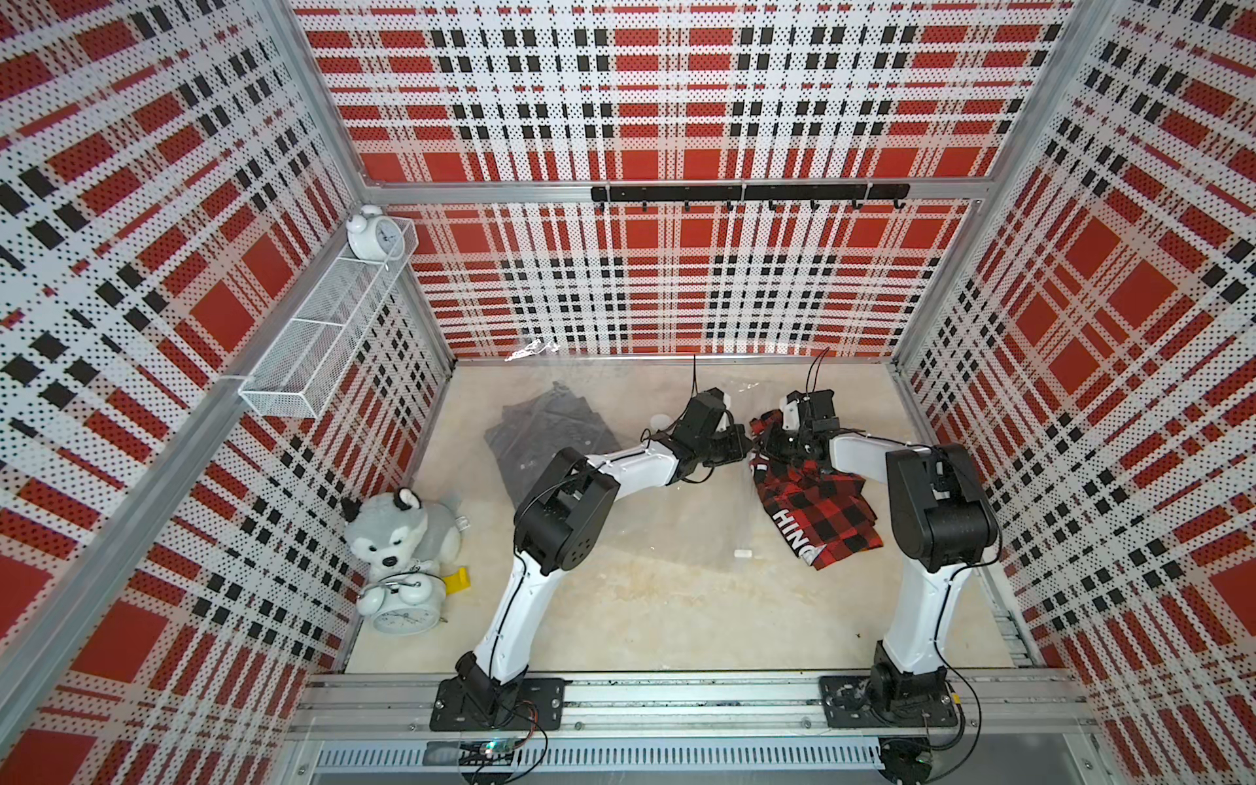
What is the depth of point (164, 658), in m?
0.551
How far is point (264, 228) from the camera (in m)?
0.701
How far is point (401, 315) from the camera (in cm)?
108.0
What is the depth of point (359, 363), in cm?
92.6
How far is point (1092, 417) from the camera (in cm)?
73.6
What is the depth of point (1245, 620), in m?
0.553
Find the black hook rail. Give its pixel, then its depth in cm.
(813, 193), 89.3 cm
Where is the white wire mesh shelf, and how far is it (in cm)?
(297, 376), 69.4 cm
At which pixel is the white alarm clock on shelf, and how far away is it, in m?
(371, 235), 0.810 m
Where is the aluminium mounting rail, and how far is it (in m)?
(1033, 702), 0.760 m
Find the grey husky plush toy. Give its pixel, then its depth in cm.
(396, 532), 73.9 cm
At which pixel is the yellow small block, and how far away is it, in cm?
(459, 581), 85.0 cm
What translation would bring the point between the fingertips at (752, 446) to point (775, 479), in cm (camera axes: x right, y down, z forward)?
4.7, 6.7, 0.2
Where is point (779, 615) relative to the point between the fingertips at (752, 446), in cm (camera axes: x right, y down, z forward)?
2.0, 28.5, -13.7
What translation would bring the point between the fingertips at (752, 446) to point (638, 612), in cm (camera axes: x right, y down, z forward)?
-22.8, 28.2, -13.5
